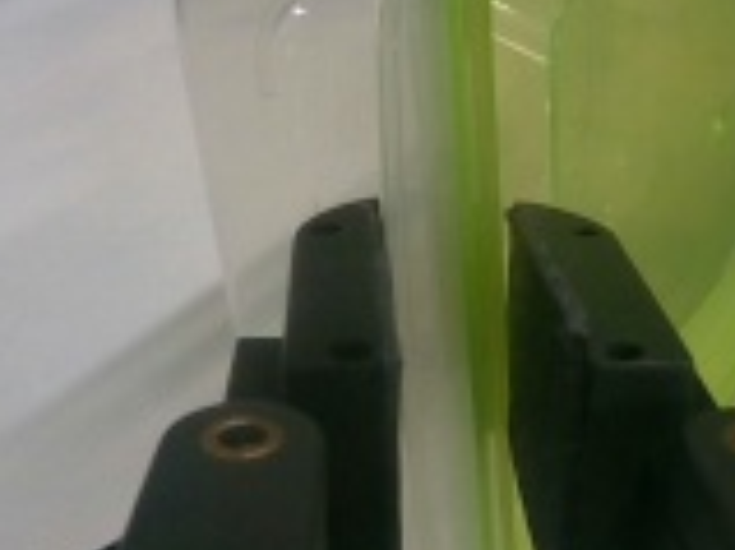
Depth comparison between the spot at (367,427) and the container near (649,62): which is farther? container near (649,62)
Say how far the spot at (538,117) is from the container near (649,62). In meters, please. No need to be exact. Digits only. 0.03
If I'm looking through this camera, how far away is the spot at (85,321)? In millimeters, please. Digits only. 171
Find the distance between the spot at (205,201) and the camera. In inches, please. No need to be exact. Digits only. 8
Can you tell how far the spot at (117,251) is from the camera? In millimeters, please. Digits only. 180
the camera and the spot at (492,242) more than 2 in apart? Yep
